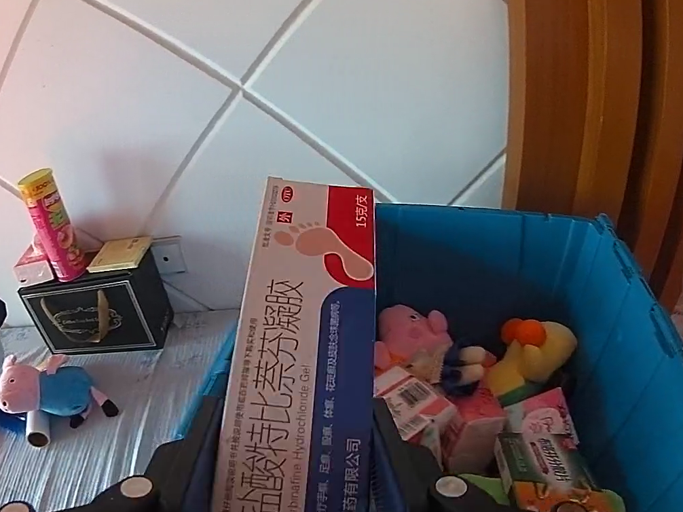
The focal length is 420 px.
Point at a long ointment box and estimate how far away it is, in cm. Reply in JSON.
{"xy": [301, 386], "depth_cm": 10.7}
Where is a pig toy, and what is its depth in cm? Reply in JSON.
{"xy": [46, 386], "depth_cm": 62.6}
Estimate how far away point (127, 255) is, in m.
0.730
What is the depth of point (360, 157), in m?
0.680
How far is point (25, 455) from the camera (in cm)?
61.3
